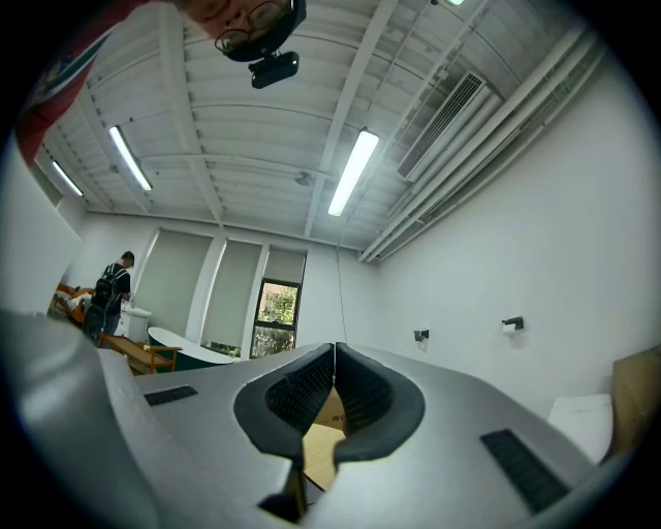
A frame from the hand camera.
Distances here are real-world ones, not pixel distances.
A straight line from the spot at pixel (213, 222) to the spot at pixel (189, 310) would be one hundred ninety-two centimetres long.
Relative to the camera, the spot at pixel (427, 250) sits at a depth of two hundred twenty-nine centimetres.
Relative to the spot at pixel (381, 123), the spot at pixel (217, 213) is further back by one hundred thirty centimetres.
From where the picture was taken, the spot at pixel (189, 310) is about two hundred forty-four centimetres away.
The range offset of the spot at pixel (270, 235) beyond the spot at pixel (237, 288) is forty-nine centimetres.
